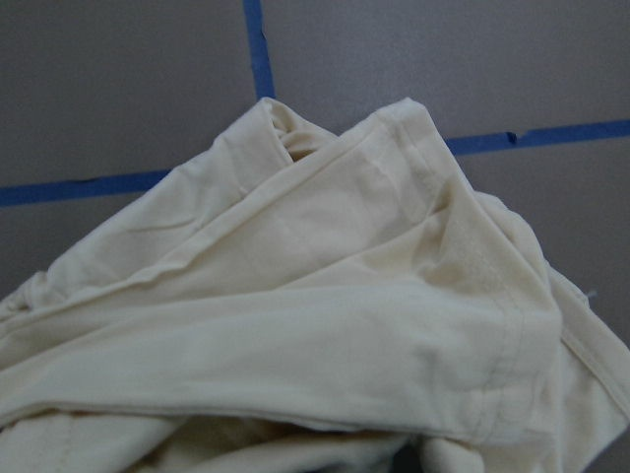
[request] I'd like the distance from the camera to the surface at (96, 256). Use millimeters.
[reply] Looks like 204mm.
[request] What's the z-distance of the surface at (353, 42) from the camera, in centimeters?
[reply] The camera is 25.7cm from the surface at (353, 42).
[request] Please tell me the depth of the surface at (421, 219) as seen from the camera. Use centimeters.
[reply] 22.3cm.
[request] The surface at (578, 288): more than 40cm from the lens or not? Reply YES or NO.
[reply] NO
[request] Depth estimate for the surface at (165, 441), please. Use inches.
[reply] Depth: 7.5in.
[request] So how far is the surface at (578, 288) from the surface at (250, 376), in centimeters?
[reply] Estimated: 16.1cm.
